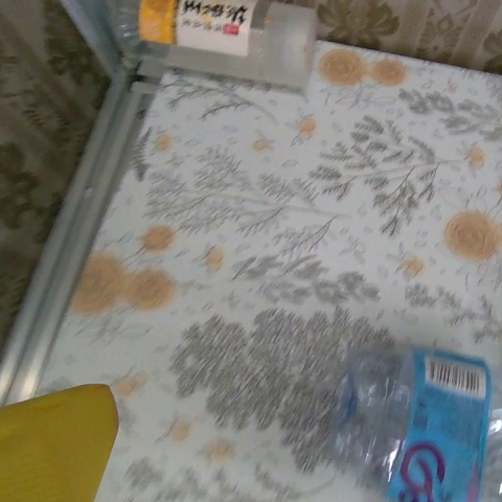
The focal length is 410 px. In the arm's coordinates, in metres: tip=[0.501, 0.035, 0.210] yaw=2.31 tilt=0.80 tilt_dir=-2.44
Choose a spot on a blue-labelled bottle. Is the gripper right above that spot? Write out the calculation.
Blue-labelled bottle: at (441, 418)
Where the gripper would land: (305, 401)
Error right in the picture ≈ 0.075 m
Error up in the picture ≈ -0.010 m
Picture right, in the arm's axes = (cos(yaw), sin(yaw)) = (cos(2.31), sin(2.31)) = (-0.674, 0.739)
Picture up, in the arm's axes = (-sin(yaw), cos(yaw)) = (-0.739, -0.674)
Move = error right × picture right + error up × picture up = 0.075 × (-0.674, 0.739) + (-0.010) × (-0.739, -0.674) = (-0.043, 0.062) m
New position = tip + move = (0.501, 0.035) + (-0.043, 0.062) = (0.458, 0.097) m
Length of the move = √((-0.043)² + 0.062²) = 0.075 m
Lined up (within 0.02 m)? 0.075 ≥ 0.02, so no
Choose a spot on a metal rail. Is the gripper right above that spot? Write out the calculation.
Metal rail: at (66, 261)
Where the gripper would land: (305, 401)
Error right in the picture ≈ -0.190 m
Error up in the picture ≈ 0.106 m
Picture right, in the arm's axes = (cos(yaw), sin(yaw)) = (cos(2.31), sin(2.31)) = (-0.674, 0.739)
Picture up, in the arm's axes = (-sin(yaw), cos(yaw)) = (-0.739, -0.674)
Move = error right × picture right + error up × picture up = -0.190 × (-0.674, 0.739) + 0.106 × (-0.739, -0.674) = (0.050, -0.212) m
New position = tip + move = (0.501, 0.035) + (0.050, -0.212) = (0.551, -0.177) m
Length of the move = √(0.050² + (-0.212)²) = 0.218 m
Lined up (within 0.02 m)? 0.218 ≥ 0.02, so no
